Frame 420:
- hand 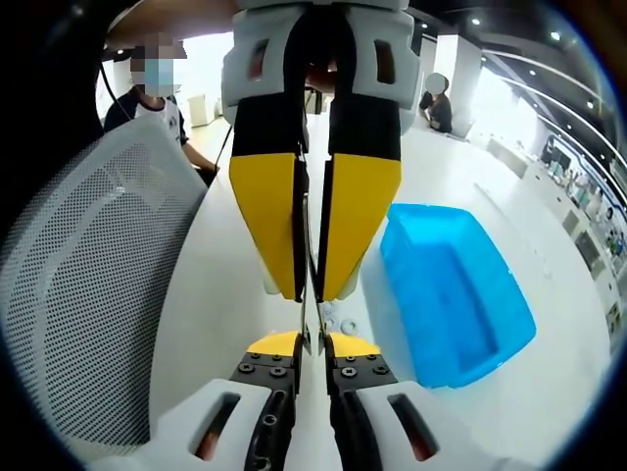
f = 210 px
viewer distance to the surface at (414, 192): 31 centimeters
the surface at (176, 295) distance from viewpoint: 16 centimeters
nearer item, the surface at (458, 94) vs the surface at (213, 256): The surface at (213, 256)
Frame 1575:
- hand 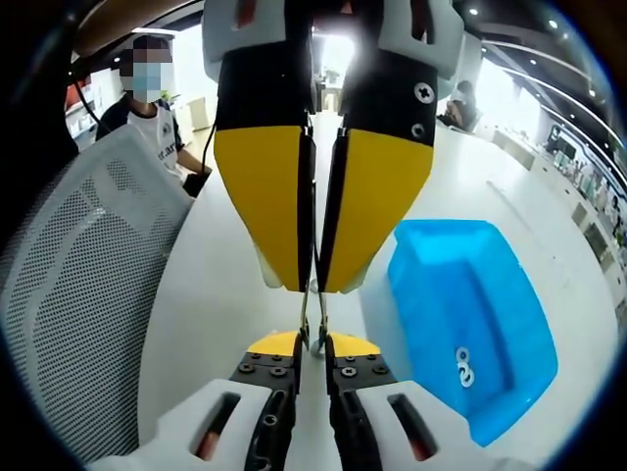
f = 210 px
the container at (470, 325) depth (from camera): 13 centimeters
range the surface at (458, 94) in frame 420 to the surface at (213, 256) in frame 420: 426 centimeters
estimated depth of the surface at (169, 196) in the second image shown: 22 centimeters
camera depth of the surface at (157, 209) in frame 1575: 20 centimeters
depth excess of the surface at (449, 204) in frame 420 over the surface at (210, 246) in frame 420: 10 centimeters
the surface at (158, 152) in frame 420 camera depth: 19 centimeters
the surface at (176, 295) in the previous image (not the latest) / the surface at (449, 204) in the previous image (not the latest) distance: 40 centimeters
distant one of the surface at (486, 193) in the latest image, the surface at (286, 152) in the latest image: The surface at (486, 193) in the latest image
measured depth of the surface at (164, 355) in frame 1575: 11 centimeters
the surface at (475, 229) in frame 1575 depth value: 15 centimeters
